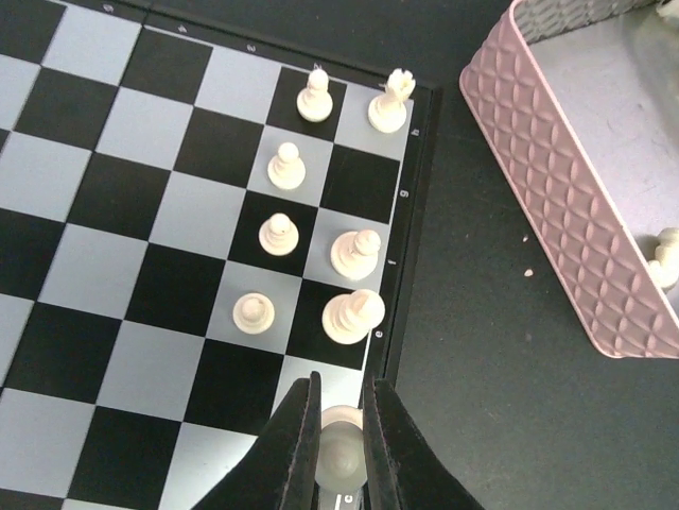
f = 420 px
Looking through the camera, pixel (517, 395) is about 8 inches away.
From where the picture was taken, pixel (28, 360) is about 6 inches away.
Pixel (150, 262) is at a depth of 6 inches.
